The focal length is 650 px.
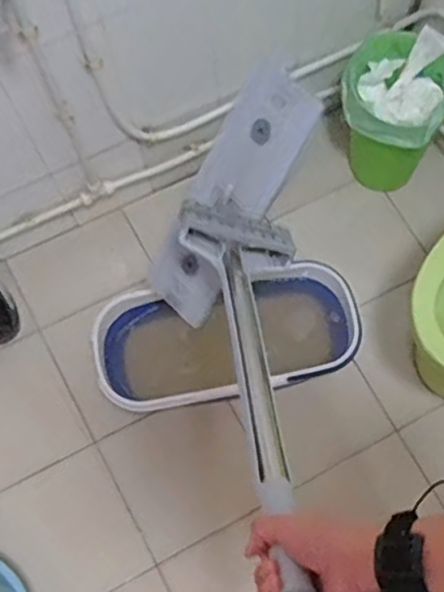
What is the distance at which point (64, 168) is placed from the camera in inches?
59.29

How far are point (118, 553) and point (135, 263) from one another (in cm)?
71.4

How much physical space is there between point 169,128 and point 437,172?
2.312 feet

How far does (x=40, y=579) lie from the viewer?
1365 millimetres

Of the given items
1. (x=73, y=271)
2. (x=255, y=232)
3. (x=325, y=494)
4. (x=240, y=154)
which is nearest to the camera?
(x=255, y=232)

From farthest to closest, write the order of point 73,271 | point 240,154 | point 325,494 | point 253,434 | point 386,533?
point 73,271 > point 325,494 > point 240,154 > point 253,434 > point 386,533

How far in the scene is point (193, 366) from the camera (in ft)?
4.690

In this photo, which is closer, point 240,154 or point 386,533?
point 386,533

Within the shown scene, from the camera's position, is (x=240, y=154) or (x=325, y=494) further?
(x=325, y=494)

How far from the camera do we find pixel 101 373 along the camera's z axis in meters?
1.398

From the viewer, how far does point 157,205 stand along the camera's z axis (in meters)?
1.680

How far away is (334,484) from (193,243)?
2.310 feet

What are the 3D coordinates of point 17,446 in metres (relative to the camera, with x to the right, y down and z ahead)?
(-0.448, 0.338, 1.459)

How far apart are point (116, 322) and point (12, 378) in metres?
0.301

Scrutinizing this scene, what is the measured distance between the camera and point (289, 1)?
1651mm

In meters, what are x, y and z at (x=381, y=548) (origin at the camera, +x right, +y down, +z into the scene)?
(0.118, 0.188, 0.453)

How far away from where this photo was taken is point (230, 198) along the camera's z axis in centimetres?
116.6

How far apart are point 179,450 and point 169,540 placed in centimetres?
19.4

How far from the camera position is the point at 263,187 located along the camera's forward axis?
1154 millimetres

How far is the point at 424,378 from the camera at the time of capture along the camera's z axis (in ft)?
4.794

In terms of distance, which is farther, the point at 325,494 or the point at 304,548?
the point at 325,494

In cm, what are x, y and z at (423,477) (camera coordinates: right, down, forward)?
(46.0, 41.6, 140.5)

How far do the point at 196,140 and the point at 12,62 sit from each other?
49.7 cm
